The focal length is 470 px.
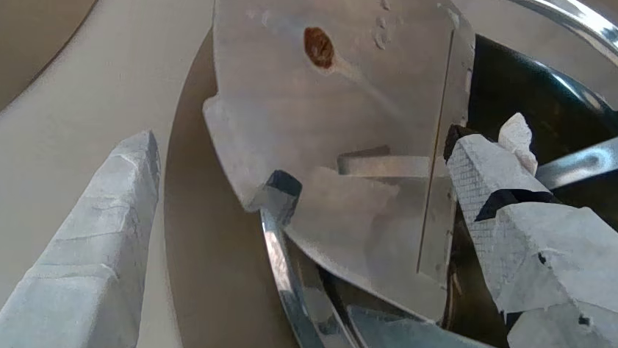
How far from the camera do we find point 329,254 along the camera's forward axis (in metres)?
0.141

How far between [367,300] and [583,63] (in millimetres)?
173

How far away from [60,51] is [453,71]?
162 mm

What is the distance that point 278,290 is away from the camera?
16.4cm

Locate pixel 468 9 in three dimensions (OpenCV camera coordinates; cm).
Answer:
(7.8, -8.1, 23.8)

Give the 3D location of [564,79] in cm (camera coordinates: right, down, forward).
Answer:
(12.3, -4.6, 23.8)

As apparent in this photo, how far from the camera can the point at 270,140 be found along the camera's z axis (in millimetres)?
130

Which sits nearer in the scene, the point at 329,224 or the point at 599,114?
the point at 329,224

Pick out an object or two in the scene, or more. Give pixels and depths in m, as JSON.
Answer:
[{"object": "stainless lid", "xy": [334, 103], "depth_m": 0.152}]

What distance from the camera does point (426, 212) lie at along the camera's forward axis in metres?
0.179

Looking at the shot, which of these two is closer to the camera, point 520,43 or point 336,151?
point 336,151

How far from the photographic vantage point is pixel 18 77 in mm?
172

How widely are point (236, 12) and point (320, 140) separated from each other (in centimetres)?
4.5

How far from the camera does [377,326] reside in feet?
0.556

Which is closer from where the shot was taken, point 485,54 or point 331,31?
point 331,31

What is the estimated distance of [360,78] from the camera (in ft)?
0.535

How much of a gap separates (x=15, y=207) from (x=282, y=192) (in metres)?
0.102

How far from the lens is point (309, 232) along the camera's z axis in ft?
0.448
